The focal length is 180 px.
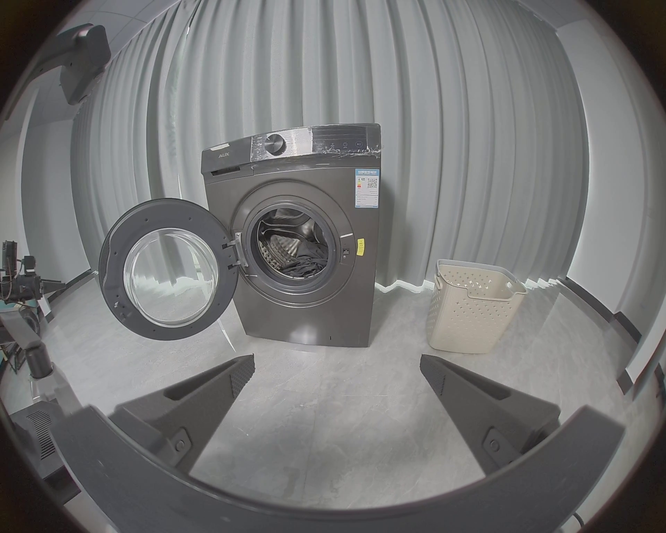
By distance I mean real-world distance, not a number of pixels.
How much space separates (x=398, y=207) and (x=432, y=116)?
571 mm

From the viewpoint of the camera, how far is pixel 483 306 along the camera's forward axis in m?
0.56

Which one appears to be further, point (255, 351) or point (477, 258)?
point (477, 258)

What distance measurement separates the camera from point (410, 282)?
1.20 metres

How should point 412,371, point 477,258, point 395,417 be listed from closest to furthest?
point 395,417 → point 412,371 → point 477,258

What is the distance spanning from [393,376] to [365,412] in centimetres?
18.9

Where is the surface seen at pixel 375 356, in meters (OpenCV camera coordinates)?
(0.182, 0.390, 0.719)

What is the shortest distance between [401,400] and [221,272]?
2.536 feet

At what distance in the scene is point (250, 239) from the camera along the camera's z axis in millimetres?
588

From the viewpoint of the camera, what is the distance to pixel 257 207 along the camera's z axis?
54.2 centimetres

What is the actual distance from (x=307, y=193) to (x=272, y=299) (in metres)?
0.42

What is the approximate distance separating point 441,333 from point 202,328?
3.083 feet

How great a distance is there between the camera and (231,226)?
57.6cm

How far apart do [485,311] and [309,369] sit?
2.428 feet

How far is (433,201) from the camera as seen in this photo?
3.101 feet

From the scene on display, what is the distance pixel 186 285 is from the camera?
1.27 meters

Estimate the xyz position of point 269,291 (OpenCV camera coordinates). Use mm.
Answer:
(-250, 96, 672)

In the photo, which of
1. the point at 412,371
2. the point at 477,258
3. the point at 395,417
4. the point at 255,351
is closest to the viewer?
the point at 395,417

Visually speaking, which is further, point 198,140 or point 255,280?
point 198,140

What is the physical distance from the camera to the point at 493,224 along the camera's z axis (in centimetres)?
92.7

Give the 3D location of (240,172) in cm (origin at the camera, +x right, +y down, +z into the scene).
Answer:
(-28.9, -29.1, 48.6)

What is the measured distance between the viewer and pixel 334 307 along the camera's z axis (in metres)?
0.66

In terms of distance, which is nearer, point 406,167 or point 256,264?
point 256,264
